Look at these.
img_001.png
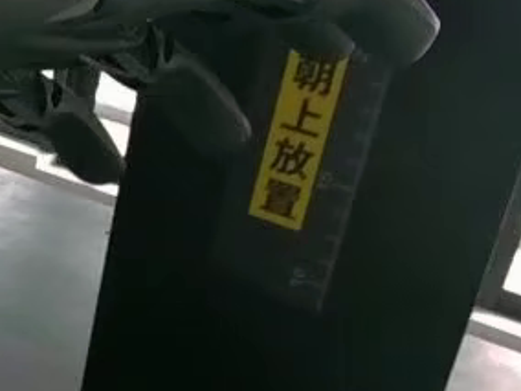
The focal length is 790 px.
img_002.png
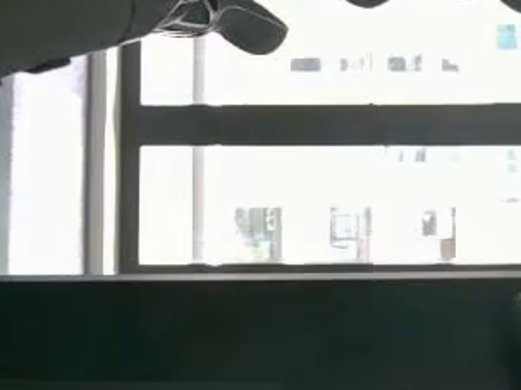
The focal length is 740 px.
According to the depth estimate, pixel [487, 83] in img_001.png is 0.265m from the camera.
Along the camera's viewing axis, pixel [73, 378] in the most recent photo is 0.371m out.
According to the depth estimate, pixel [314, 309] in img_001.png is 0.294m from the camera.
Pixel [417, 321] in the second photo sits 0.349m from the camera.
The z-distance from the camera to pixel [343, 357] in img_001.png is 0.292m.
